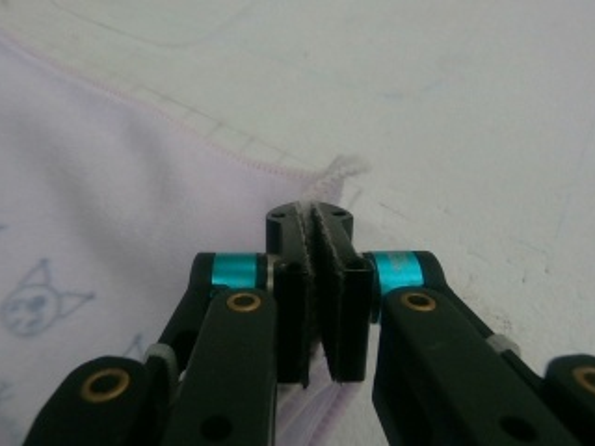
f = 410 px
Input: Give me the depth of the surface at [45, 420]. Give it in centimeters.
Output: Estimated at 4.6cm.
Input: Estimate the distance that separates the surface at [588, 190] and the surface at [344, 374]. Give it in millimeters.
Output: ~158mm
